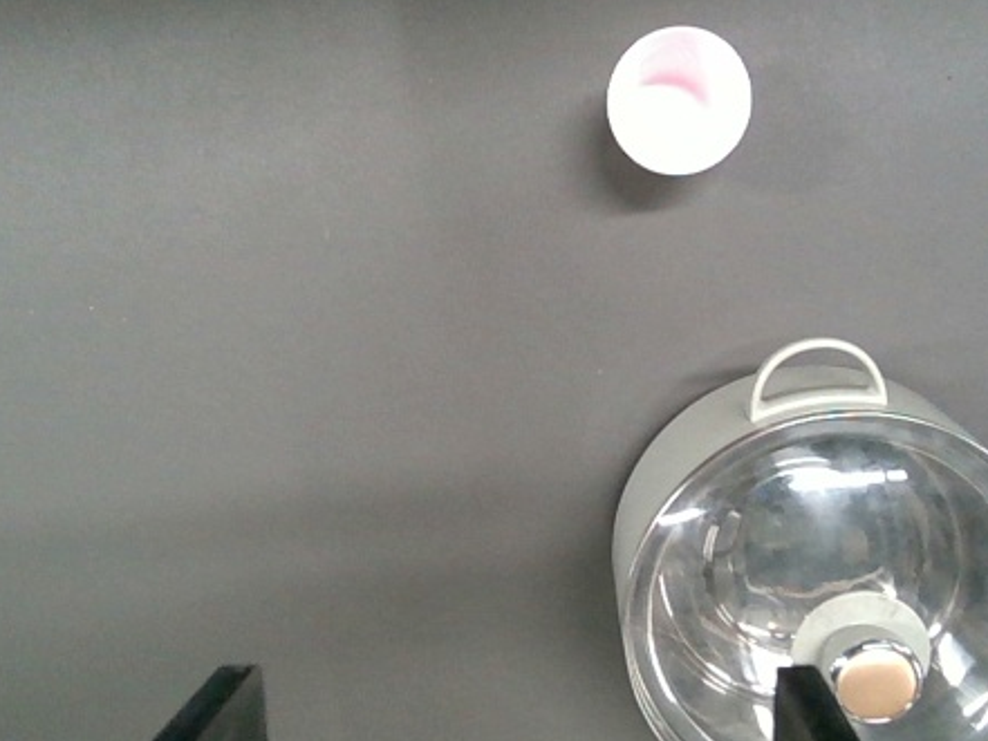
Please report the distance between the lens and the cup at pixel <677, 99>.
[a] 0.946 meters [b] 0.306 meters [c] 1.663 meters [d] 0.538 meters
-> [d] 0.538 meters
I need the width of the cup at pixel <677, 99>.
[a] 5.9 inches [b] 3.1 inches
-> [b] 3.1 inches
